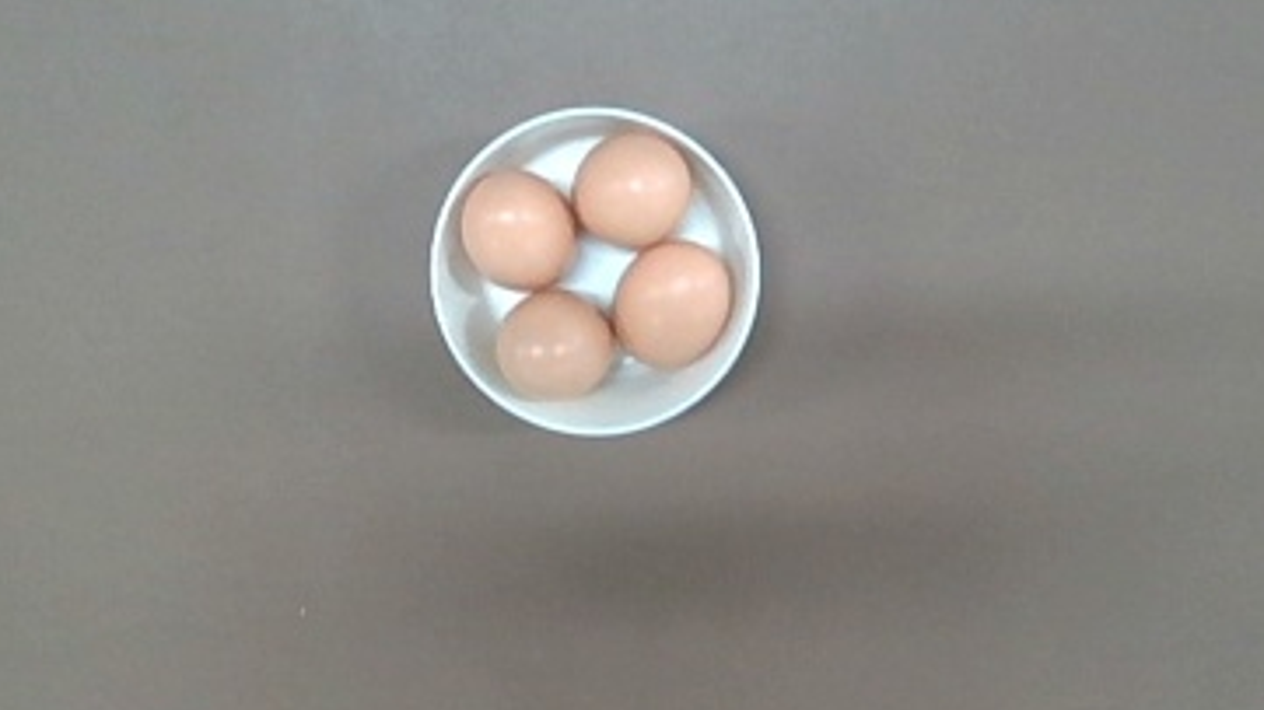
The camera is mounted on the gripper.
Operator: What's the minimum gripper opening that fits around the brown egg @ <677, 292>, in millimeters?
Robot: About 38 millimeters.
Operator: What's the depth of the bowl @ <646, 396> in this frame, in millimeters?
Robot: About 510 millimeters.
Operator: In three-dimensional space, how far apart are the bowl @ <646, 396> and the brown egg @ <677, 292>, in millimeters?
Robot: About 46 millimeters.
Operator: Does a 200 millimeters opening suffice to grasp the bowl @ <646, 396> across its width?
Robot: Yes.
